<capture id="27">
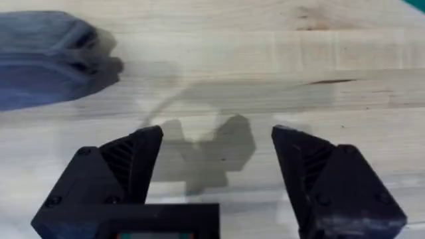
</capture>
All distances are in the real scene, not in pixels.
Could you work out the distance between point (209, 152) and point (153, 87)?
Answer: 94mm.
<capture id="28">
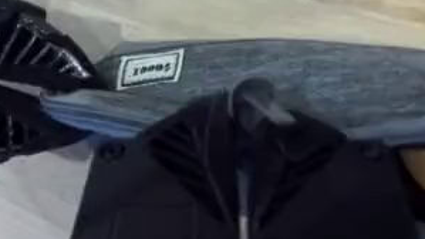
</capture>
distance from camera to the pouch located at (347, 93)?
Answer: 219mm.
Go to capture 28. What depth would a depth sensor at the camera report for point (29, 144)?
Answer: 265mm.
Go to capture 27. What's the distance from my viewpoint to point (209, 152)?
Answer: 270mm.
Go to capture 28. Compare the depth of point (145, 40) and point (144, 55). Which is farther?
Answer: Point (145, 40).
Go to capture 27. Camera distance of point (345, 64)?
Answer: 279mm.
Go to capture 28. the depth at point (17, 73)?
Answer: 262mm.
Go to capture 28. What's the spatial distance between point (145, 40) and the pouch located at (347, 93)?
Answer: 146mm.
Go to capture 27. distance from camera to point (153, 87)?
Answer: 263mm.
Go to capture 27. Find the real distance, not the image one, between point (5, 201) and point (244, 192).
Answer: 254mm.
